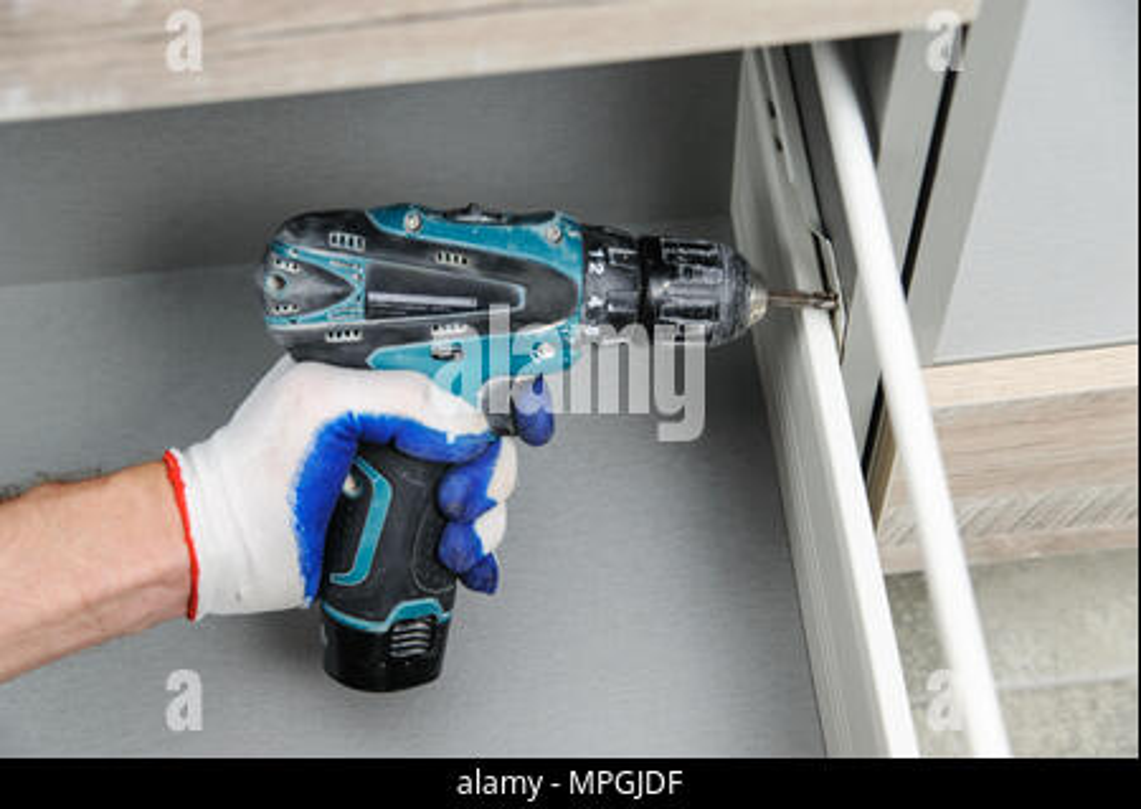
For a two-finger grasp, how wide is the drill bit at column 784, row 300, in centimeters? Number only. 0.6
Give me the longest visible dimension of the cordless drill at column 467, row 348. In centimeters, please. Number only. 18.7
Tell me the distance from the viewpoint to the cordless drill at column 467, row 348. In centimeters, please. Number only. 76.1
